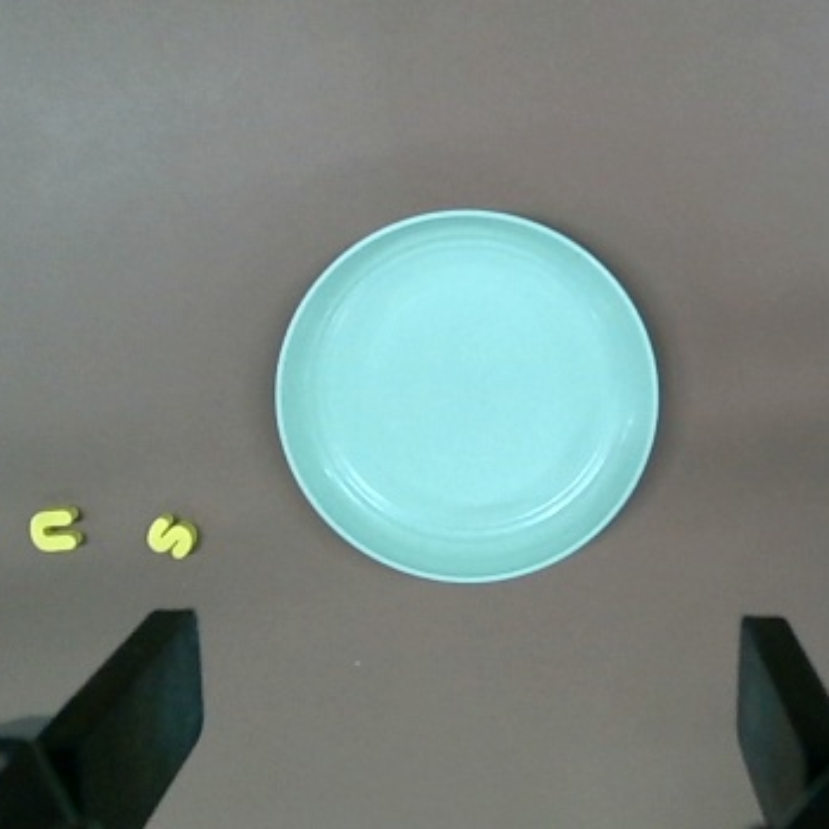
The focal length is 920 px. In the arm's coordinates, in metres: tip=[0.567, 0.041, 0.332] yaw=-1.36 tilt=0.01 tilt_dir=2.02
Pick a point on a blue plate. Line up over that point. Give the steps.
Blue plate: pixel (467, 382)
Spot straight below the gripper: (518, 340)
Error right in the image ≈ -0.027 m
Error up in the image ≈ -0.023 m
Image right, in the arm's axes = (cos(yaw), sin(yaw)) = (cos(-1.36), sin(-1.36)) = (0.209, -0.978)
Image up, in the arm's axes = (-sin(yaw), cos(yaw)) = (0.978, 0.209)
Move = error right × image right + error up × image up = -0.027 × (0.209, -0.978) + (-0.023) × (0.978, 0.209) = (-0.028, 0.022) m
Goal = tip + move = (0.567, 0.041) + (-0.028, 0.022) = (0.539, 0.063) m
Distance to move = √((-0.028)² + 0.022²) = 0.036 m
Lined up already (within 0.02 m)? 0.036 ≥ 0.02, so no
